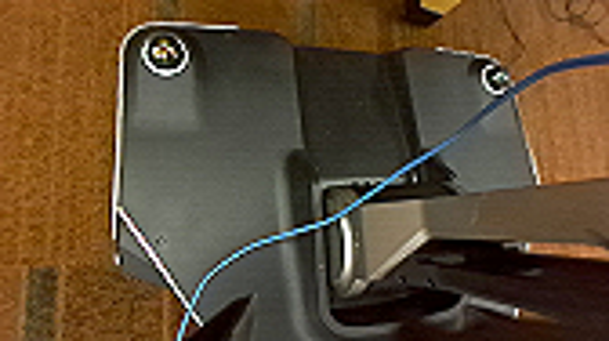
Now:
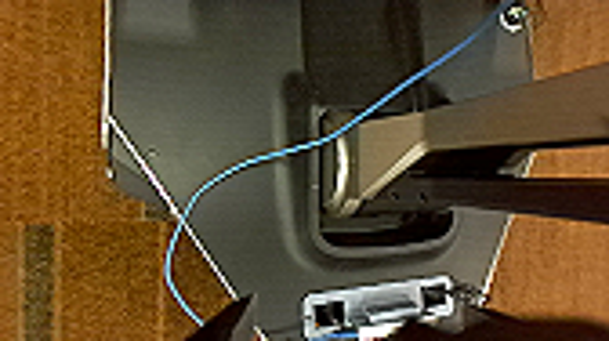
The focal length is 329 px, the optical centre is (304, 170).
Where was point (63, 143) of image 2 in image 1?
[70, 186]
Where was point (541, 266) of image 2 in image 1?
hidden
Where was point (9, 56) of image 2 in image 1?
[24, 106]
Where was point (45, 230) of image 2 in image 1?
[49, 273]
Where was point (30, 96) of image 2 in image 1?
[41, 141]
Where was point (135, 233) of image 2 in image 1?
hidden
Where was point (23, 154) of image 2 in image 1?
[31, 197]
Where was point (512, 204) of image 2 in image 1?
moved
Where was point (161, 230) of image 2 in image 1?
hidden
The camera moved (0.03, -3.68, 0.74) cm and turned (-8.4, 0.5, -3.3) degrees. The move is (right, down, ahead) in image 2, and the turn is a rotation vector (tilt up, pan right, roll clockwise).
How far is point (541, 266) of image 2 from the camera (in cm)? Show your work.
Match in image 1: hidden, so can't triangulate
Depth ≈ 97.0 cm
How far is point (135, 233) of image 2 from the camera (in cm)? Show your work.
Match in image 1: hidden, so can't triangulate
Depth ≈ 64.2 cm
